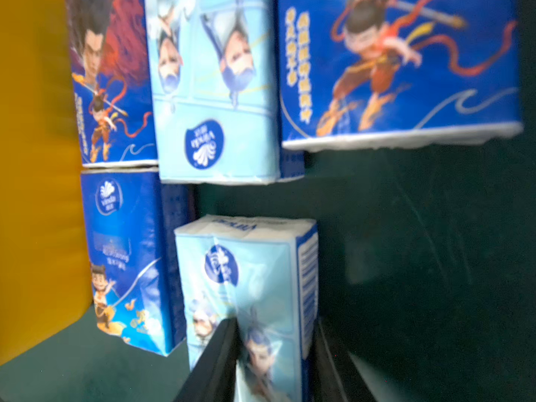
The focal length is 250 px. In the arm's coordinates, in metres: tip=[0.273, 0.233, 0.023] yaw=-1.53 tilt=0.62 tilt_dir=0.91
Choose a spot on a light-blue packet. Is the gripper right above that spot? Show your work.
Light-blue packet: pixel (251, 268)
Where the gripper would land: (265, 339)
Error right in the picture: about 0.000 m
Error up in the picture: about 0.028 m
Picture right, in the arm's axes = (cos(yaw), sin(yaw)) = (cos(-1.53), sin(-1.53)) = (0.041, -0.999)
Picture up, in the arm's axes = (-sin(yaw), cos(yaw)) = (0.999, 0.041)
Move = error right * picture right + error up * picture up = 0.000 * (0.041, -0.999) + 0.028 * (0.999, 0.041) = (0.028, 0.001) m
New position = tip + move = (0.273, 0.233) + (0.028, 0.001) = (0.301, 0.234) m
Distance to move = sqrt(0.028^2 + 0.001^2) = 0.028 m
Lined up (within 0.02 m)? 0.028 >= 0.02, so no
